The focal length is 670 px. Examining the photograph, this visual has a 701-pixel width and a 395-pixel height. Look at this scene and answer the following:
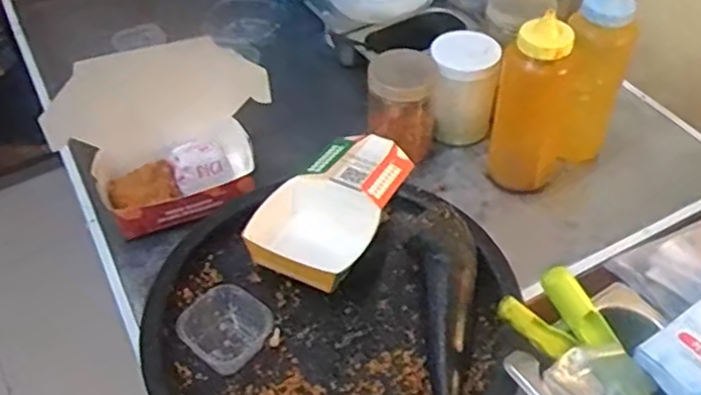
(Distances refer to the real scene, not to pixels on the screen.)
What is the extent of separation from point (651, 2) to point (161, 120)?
2.462 feet

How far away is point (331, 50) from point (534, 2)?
32.8 cm

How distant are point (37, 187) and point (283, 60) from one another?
36.63 inches

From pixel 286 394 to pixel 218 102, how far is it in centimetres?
36.9

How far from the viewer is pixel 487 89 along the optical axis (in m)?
0.859

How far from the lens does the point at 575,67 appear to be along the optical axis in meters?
0.759

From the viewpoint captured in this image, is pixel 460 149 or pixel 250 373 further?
pixel 460 149

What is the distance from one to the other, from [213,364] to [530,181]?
0.460m

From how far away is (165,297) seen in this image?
66.4cm

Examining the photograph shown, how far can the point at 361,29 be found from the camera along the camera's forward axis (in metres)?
0.948

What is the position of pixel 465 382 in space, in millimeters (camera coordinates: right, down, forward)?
(108, 173, 632)

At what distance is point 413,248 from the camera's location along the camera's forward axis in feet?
2.274

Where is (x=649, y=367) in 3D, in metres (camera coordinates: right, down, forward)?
(0.261, 0.149, 0.590)

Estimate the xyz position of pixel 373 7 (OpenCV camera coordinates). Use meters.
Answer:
(0.032, -0.270, 0.959)

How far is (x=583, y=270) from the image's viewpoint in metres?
0.782

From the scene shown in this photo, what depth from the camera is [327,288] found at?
675 millimetres

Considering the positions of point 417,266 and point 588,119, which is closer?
point 417,266

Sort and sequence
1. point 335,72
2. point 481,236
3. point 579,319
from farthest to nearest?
point 335,72, point 481,236, point 579,319

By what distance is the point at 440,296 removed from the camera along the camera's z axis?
666 millimetres

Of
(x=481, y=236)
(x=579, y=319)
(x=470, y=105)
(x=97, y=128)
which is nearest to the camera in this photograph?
(x=579, y=319)

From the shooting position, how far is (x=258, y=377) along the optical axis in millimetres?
632

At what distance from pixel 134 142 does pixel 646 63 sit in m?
0.810

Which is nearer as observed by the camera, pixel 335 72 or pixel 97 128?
pixel 97 128
